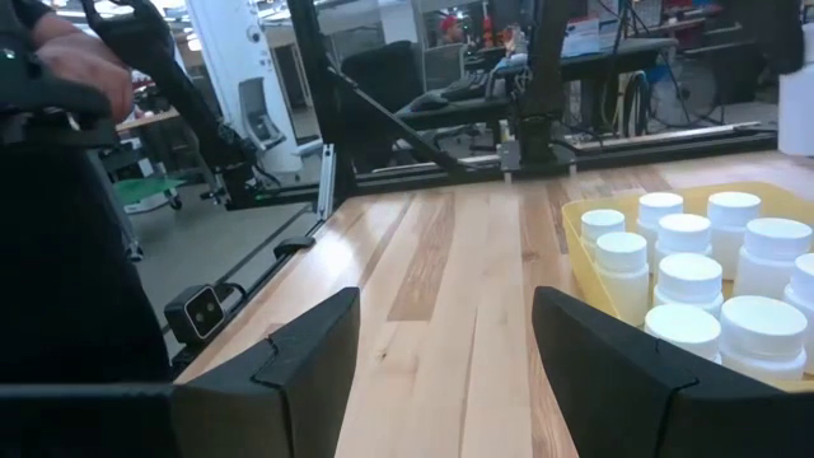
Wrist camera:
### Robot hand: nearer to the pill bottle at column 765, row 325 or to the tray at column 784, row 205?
The pill bottle.

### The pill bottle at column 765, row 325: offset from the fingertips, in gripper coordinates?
0.175 m to the right, 0.065 m down, 0.088 m forward.

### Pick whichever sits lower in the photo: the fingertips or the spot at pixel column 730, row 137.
The fingertips.

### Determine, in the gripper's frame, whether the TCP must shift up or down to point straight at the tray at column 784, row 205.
Down.

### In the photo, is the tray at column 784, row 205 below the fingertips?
No.

